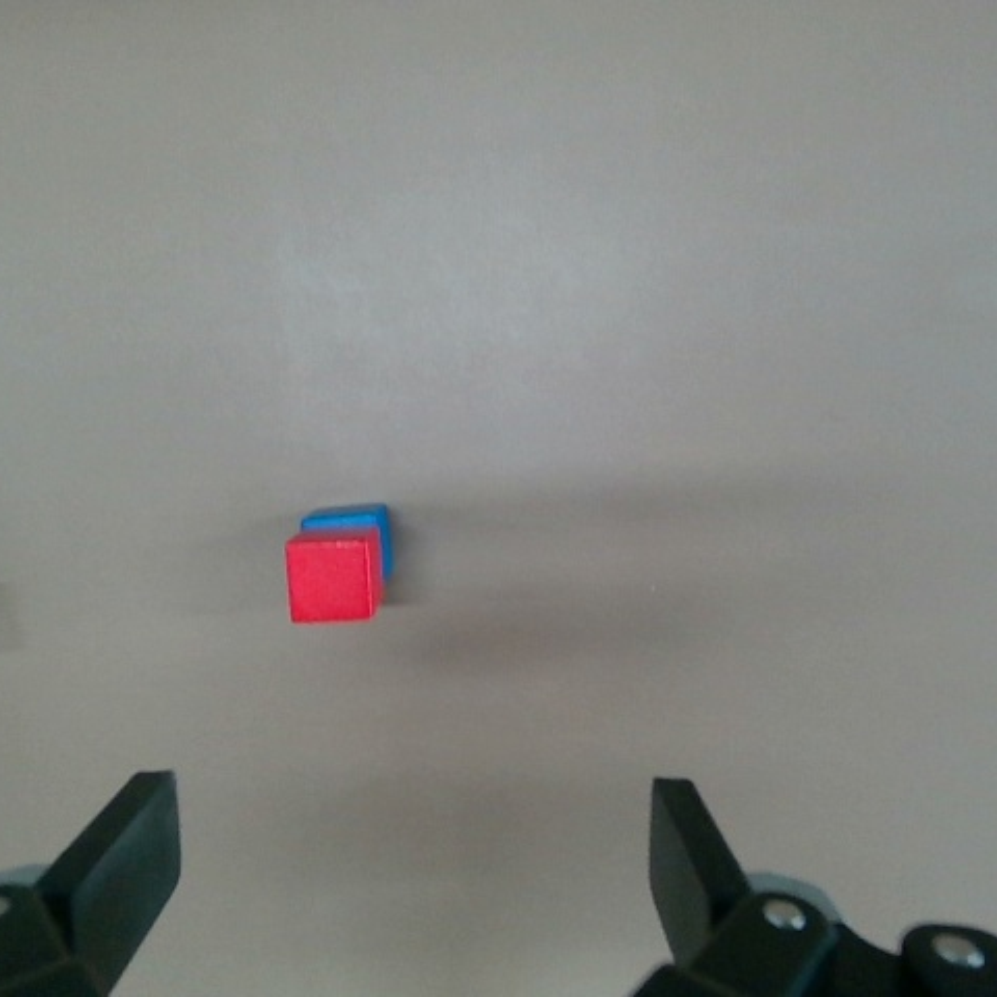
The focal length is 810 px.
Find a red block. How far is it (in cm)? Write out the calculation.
Location: (333, 566)
Edge pixels: (332, 529), (335, 619)
Apparent size = sqrt((335 - 332)**2 + (619 - 529)**2) = 90 px
Real size ~ 5.3 cm
Distance = focal length * real size / apparent size = 810 * 5.3 / 90 = 47.7 cm
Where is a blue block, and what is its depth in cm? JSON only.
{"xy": [341, 518], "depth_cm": 52.0}
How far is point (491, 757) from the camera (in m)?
0.586
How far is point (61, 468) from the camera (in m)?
0.561
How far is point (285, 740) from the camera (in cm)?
58.8
